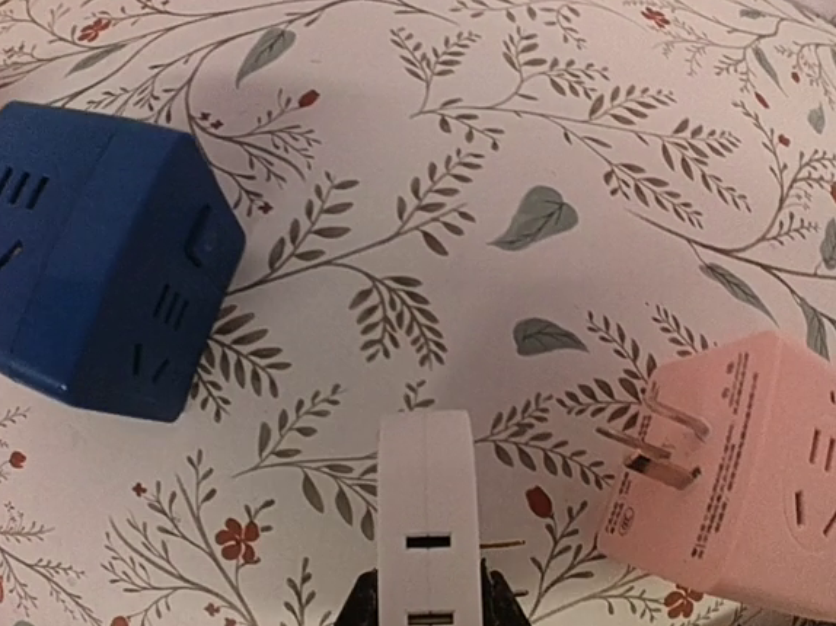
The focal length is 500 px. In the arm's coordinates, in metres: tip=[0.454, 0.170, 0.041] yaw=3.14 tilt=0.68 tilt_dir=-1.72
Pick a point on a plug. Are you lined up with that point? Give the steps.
Plug: at (747, 498)
Where the gripper would land if lowered vertically: (431, 593)
Error right in the picture ≈ 0.061 m
Error up in the picture ≈ 0.015 m
Picture right, in the arm's axes = (cos(yaw), sin(yaw)) = (cos(3.14), sin(3.14)) = (-1.000, 0.002)
Picture up, in the arm's axes = (-sin(yaw), cos(yaw)) = (-0.002, -1.000)
Move = error right × picture right + error up × picture up = 0.061 × (-1.000, 0.002) + 0.015 × (-0.002, -1.000) = (-0.061, -0.015) m
Target = tip + move = (0.454, 0.170) + (-0.061, -0.015) = (0.393, 0.155) m
Distance to move = √((-0.061)² + (-0.015)²) = 0.063 m
Lined up (within 0.02 m)? 0.063 ≥ 0.02, so no
